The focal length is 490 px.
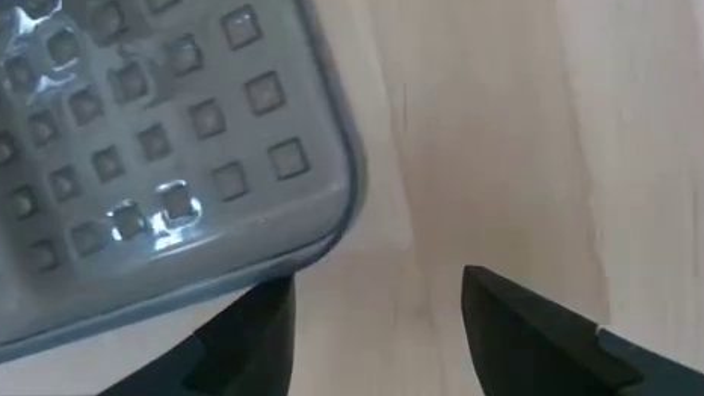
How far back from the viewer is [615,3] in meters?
0.109

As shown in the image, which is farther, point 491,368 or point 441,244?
point 441,244

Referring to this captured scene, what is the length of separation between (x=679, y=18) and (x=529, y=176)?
0.047m

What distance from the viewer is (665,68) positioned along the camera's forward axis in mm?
109

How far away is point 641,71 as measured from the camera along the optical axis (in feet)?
0.361

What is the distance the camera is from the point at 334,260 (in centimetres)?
11.9

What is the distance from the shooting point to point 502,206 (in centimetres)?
11.5

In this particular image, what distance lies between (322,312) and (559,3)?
9.0cm

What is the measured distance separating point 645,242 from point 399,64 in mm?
72

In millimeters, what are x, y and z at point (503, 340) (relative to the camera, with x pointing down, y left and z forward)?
(26, -27, 87)

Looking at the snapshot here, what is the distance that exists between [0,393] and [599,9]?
0.583 feet

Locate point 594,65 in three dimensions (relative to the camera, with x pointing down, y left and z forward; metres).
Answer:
(-0.030, -0.055, 0.111)

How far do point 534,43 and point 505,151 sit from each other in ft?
0.083

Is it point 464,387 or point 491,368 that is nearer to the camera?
point 491,368

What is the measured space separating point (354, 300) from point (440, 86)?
0.055 m

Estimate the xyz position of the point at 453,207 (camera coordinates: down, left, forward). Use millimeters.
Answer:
(2, -24, 116)

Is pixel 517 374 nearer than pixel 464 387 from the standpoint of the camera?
Yes

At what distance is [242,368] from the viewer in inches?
2.60

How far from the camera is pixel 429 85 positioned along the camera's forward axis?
4.51 inches

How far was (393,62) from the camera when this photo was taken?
0.376 feet

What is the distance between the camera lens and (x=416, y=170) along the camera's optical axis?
0.116 m
